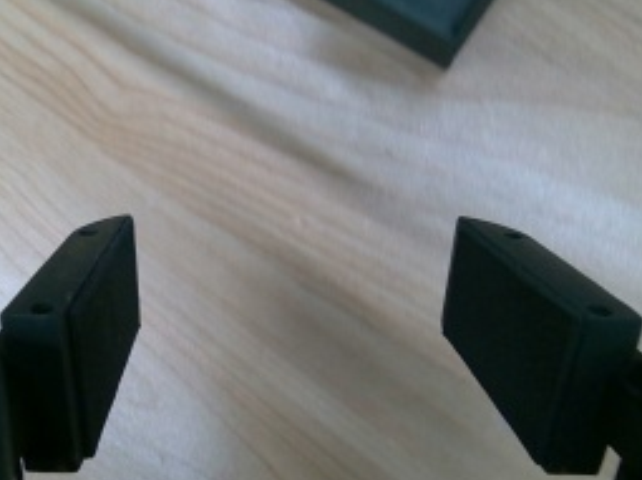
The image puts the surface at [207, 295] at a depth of 5.6 inches.
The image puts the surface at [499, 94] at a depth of 6.0 inches.
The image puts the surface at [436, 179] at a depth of 5.9 inches.
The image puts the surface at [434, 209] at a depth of 5.8 inches.
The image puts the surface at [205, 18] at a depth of 6.0 inches.
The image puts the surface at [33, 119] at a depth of 5.8 inches.
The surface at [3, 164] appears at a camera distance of 5.7 inches.
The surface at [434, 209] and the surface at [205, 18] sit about 3.3 inches from each other.
